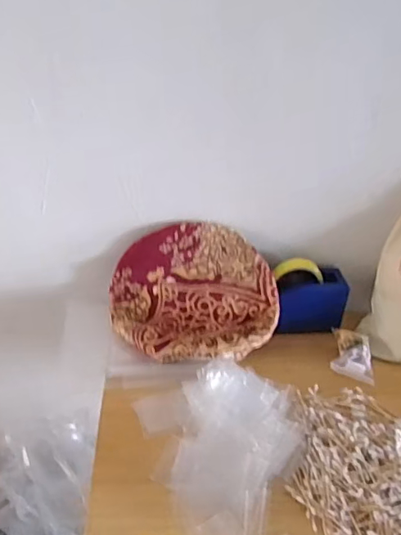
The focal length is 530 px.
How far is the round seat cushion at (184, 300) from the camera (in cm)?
89.0
